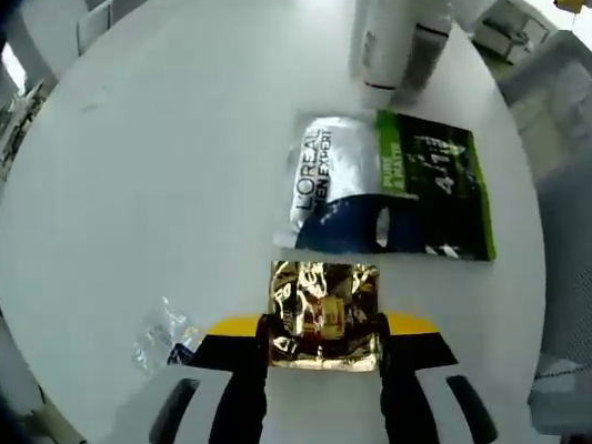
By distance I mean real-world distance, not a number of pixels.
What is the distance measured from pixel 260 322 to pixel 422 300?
0.318 feet

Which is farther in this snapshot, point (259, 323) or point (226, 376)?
point (259, 323)

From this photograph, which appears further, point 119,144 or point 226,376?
point 119,144

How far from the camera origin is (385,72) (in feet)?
0.411

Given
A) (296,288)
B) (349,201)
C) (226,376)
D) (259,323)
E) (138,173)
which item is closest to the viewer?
(226,376)

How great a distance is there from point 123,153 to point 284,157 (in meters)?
0.166

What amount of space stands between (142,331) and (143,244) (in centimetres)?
6.4

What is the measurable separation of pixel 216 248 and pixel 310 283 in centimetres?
6.4

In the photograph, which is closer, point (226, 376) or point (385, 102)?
point (226, 376)

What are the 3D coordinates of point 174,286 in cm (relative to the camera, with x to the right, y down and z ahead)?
(-8.1, 4.3, 13.8)

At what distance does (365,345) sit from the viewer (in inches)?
4.06

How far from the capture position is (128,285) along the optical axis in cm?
14.0

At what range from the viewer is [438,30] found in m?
0.092

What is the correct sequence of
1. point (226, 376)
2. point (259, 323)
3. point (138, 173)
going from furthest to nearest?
point (138, 173), point (259, 323), point (226, 376)

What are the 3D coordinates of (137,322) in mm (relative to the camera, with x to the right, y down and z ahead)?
(-116, 73, 131)

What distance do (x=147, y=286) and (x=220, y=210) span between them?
7.9 centimetres

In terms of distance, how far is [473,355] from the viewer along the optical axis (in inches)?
4.18

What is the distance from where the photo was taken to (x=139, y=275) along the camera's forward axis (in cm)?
14.1

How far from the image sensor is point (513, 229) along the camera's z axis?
130 millimetres

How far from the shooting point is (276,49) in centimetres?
20.9

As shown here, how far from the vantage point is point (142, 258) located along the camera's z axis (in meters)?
0.145

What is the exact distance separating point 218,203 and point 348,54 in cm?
20.0

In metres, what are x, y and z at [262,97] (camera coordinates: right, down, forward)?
(-0.031, -0.108, 0.183)
